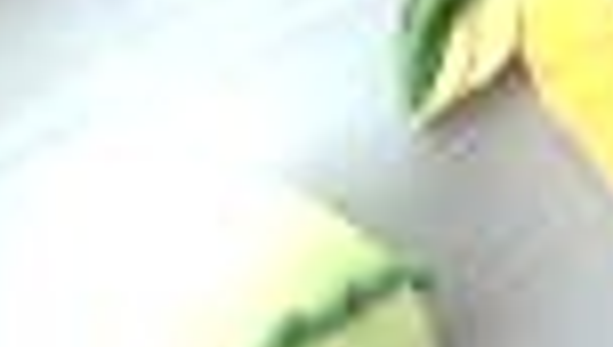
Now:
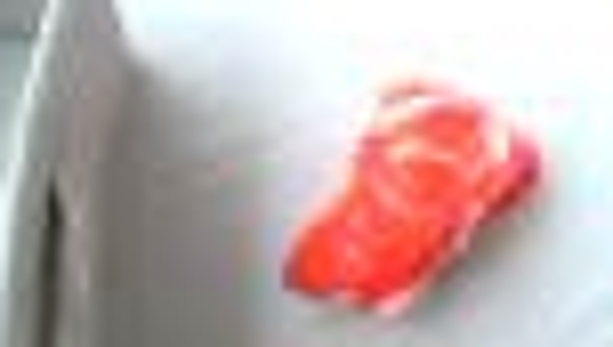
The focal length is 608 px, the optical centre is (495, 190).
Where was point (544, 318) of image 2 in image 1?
out of view
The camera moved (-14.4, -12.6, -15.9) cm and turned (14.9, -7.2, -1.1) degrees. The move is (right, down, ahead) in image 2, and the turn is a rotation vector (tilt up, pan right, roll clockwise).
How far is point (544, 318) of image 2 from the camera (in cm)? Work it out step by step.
Same point in image 1: out of view, so can't triangulate
Depth by eye ≈ 43.7 cm
